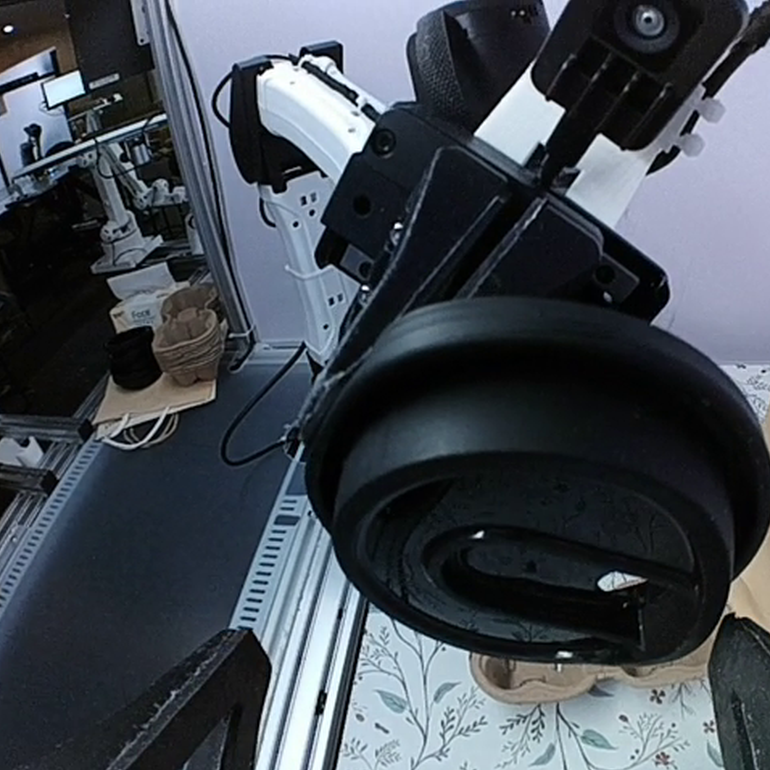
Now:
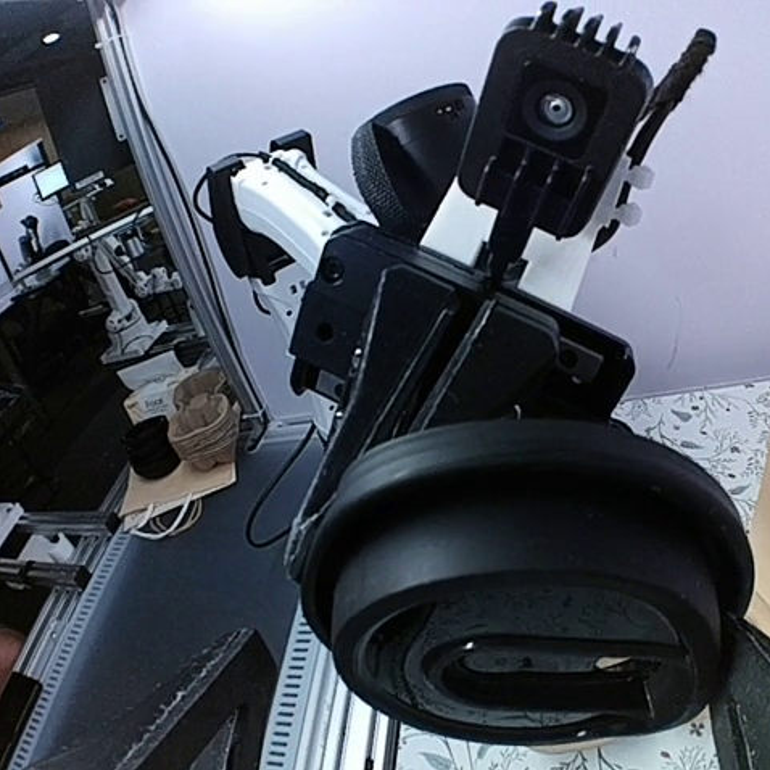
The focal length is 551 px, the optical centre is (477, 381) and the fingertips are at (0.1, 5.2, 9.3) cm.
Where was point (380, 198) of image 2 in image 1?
[442, 85]
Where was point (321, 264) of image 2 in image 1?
[372, 136]
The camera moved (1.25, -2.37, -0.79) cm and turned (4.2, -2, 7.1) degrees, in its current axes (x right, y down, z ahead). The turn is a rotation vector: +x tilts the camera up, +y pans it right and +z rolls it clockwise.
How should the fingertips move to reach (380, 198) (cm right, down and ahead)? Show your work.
Same point in image 1: (442, 85)
Lens distortion: too large to triangulate
Depth ~ 21.9 cm
Right of the camera ~ -4.0 cm
Down from the camera ~ -7.6 cm
From the fingertips = (right, down, depth) - fingertips = (-4.0, -7.6, 21.9) - (0.1, 5.2, 9.3) = (-4.1, -12.8, 12.6) cm
Between the fingers? no
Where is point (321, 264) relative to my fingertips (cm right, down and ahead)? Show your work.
Same point in image 1: (372, 136)
Lens distortion: too large to triangulate
Depth ~ 15.2 cm
Right of the camera ~ -4.5 cm
Down from the camera ~ -3.4 cm
From the fingertips = (right, down, depth) - fingertips = (-4.5, -3.4, 15.2) - (0.1, 5.2, 9.3) = (-4.6, -8.6, 5.9) cm
Between the fingers? no
